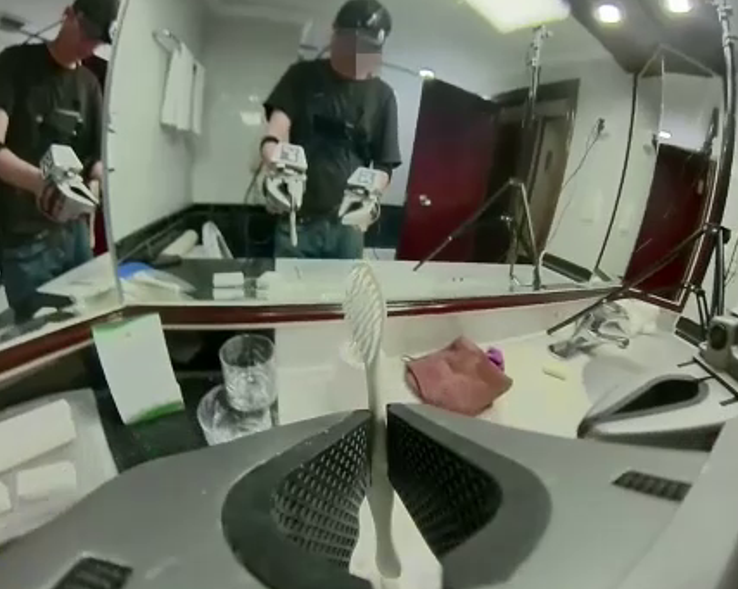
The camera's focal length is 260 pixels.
measured depth of the spot at (175, 368) (mm): 376
the spot at (388, 270) / the spot at (455, 175) distance (mm): 1235
nearer to lens (the spot at (455, 175) / the spot at (386, 156)): spot at (386, 156)
straight-line distance the spot at (246, 171) to the spot at (199, 339) (mm): 1478
the spot at (199, 339) range from camera (mm): 367
